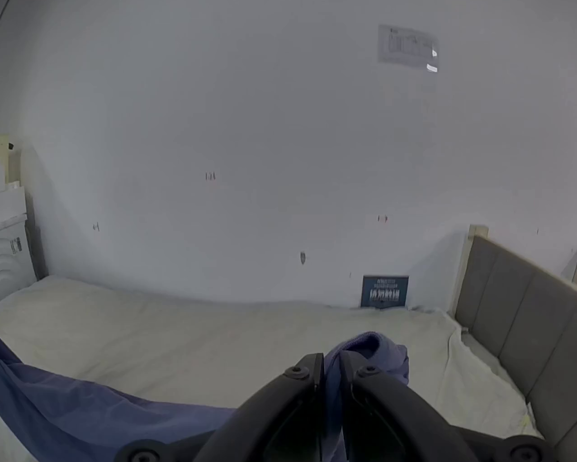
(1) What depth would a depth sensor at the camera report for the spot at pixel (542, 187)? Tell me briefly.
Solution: It's roughly 27.6 in from the lens.
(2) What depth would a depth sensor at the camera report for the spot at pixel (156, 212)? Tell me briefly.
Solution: It's roughly 37.5 in from the lens.
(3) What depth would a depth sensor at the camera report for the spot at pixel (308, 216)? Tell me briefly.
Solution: It's roughly 34.5 in from the lens.
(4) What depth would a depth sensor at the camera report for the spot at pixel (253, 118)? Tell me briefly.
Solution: It's roughly 32.5 in from the lens.
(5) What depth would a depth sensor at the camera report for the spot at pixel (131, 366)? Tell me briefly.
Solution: It's roughly 21.8 in from the lens.
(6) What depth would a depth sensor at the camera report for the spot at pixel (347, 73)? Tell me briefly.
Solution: It's roughly 29.4 in from the lens.
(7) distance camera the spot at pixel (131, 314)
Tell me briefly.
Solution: Roughly 32.0 in.
